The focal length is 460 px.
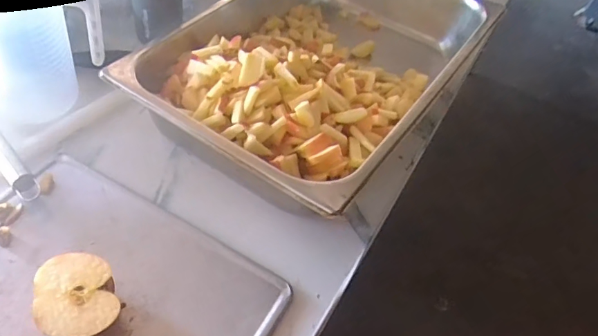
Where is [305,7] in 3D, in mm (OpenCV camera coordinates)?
(8, -275, 818)

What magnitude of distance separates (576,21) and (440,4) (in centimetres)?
186.9

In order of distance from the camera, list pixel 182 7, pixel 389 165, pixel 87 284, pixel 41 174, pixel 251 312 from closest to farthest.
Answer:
pixel 87 284
pixel 251 312
pixel 41 174
pixel 389 165
pixel 182 7

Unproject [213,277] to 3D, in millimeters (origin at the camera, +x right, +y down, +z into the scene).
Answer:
(-89, 113, 464)

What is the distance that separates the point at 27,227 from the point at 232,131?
0.803 ft

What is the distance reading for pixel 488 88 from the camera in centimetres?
161.1

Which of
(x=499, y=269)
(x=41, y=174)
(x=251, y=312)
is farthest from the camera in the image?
(x=499, y=269)

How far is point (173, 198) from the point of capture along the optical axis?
52.9 cm

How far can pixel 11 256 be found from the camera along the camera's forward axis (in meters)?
0.442

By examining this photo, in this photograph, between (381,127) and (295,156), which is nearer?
(295,156)

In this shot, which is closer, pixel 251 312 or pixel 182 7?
pixel 251 312

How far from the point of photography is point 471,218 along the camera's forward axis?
63.91 inches

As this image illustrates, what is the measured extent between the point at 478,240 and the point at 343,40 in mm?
1039

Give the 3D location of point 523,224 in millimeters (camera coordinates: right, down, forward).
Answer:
(705, 183, 1548)

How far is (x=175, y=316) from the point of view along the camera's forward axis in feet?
1.425

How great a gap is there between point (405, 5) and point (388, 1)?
3.0 centimetres

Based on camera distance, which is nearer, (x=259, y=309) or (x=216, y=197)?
(x=259, y=309)

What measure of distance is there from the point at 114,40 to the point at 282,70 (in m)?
0.320

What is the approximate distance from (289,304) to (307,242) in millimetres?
79

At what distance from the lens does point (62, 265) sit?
0.404m

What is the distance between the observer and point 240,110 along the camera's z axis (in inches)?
19.98

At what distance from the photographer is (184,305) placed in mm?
442

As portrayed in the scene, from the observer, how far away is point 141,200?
0.515 meters
